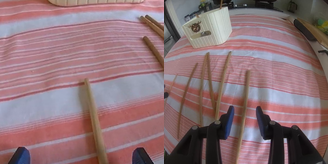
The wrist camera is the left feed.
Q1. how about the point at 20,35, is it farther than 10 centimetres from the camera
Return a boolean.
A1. true

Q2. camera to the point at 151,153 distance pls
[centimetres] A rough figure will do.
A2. 12 centimetres

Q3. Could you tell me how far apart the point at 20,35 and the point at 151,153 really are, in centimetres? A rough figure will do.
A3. 18 centimetres

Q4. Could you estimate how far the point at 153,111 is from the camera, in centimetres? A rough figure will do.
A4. 15 centimetres

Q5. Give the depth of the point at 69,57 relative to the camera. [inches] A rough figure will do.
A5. 7 inches

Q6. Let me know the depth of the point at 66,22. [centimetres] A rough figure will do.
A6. 20 centimetres

